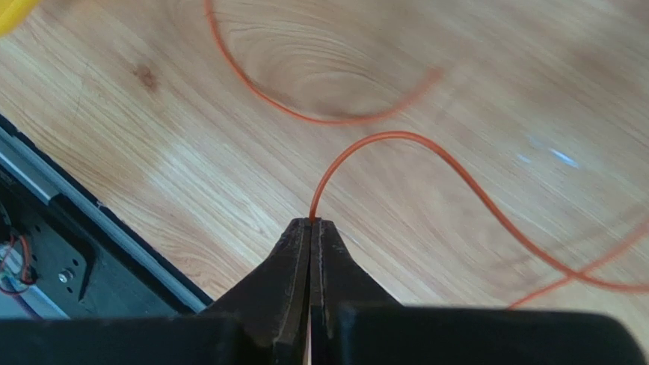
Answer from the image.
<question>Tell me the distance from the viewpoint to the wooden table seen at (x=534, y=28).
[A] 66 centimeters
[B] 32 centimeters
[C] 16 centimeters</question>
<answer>C</answer>
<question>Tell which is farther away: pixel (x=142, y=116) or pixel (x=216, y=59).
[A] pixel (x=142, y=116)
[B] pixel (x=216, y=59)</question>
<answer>A</answer>
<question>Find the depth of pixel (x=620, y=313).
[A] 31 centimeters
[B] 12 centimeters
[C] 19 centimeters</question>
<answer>C</answer>
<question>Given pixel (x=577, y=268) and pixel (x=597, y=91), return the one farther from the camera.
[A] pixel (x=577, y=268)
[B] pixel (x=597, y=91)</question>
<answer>A</answer>
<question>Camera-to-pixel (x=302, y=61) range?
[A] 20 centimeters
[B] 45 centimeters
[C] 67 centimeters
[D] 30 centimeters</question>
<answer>A</answer>
